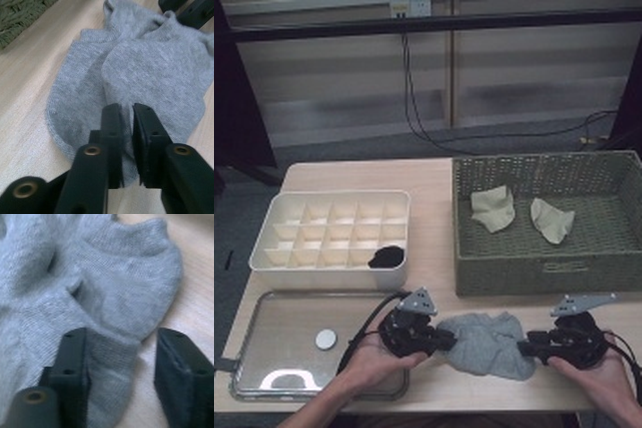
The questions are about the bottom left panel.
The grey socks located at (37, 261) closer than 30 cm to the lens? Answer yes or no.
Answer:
yes
